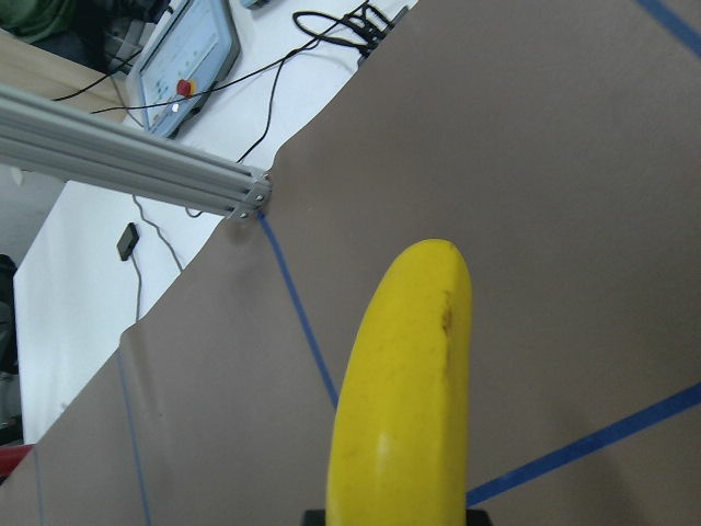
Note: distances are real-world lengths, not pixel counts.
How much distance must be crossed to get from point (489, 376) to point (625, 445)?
0.343 feet

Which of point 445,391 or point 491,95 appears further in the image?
point 491,95

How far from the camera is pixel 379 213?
50.8cm

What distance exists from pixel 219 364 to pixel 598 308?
19.63 inches

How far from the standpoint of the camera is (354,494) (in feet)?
0.375

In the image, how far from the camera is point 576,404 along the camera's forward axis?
1.125 feet

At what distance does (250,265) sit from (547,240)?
0.410 meters

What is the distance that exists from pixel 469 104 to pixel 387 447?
38.4 centimetres

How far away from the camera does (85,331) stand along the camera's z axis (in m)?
1.129

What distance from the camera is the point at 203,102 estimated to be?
0.890 meters

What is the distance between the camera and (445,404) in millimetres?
126

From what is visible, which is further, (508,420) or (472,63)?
(472,63)

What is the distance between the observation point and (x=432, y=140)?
469mm

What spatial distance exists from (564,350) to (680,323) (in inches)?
2.93

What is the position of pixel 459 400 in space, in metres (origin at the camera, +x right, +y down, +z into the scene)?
(0.028, 0.036, 0.131)

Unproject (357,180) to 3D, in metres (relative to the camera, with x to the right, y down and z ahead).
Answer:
(0.007, -0.086, 0.536)

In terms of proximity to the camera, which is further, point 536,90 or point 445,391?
point 536,90

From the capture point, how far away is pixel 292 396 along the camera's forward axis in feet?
1.893

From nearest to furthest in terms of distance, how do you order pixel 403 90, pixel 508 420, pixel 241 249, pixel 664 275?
1. pixel 664 275
2. pixel 508 420
3. pixel 403 90
4. pixel 241 249

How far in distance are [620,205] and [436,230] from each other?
0.507ft

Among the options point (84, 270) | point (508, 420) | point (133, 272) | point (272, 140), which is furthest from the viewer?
point (84, 270)

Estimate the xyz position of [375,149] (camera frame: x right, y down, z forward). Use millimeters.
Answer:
(25, -115, 522)

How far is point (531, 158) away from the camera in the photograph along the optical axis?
391 millimetres
